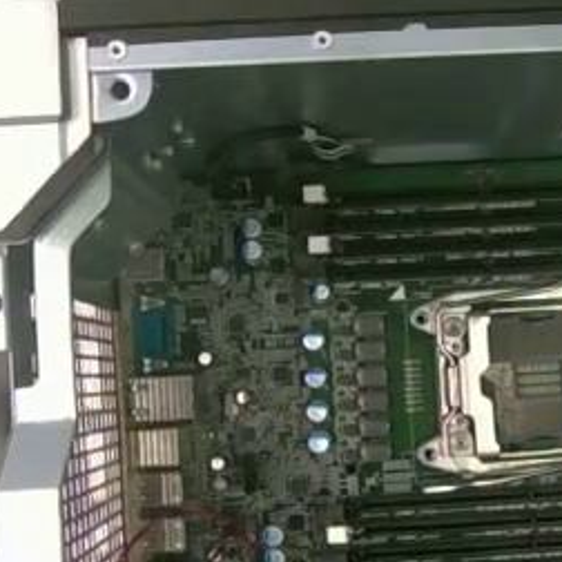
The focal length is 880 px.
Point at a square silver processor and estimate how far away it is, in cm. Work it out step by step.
Location: (540, 364)
Edge pixels: (530, 290), (542, 466)
Size in pixels = sqrt((542 - 530)^2 + (466 - 290)^2) = 176 px
True size: about 7.2 cm
Depth = focal length * true size / size in pixels = 880 * 7.2 / 176 = 36.0 cm
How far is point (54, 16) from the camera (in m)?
0.210
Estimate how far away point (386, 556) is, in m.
0.358
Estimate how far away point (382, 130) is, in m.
0.303
